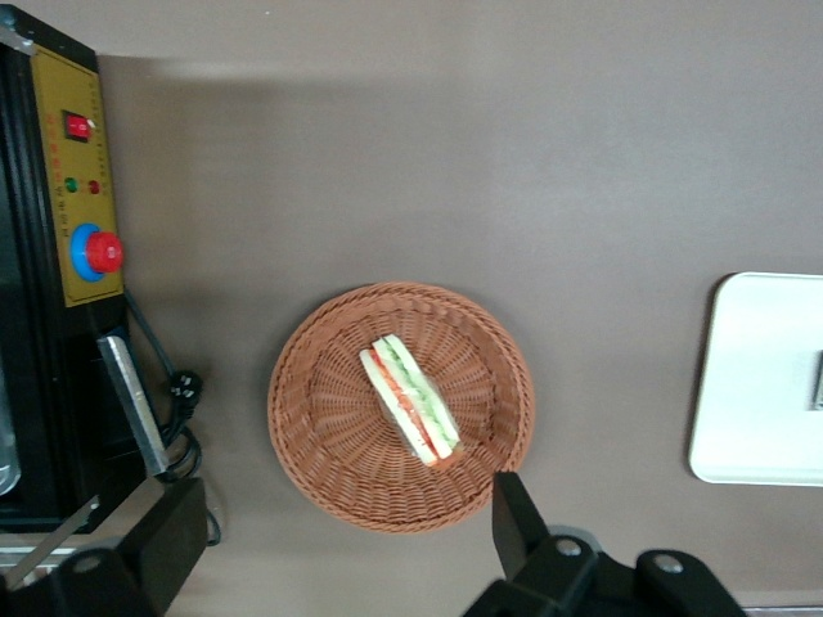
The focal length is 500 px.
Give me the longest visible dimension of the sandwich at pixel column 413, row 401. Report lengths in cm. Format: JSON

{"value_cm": 15.2}

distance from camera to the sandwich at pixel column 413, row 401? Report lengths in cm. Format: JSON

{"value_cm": 51.6}

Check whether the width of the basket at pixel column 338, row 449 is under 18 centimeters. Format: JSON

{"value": false}

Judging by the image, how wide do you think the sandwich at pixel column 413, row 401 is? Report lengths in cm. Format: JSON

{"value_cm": 5.4}

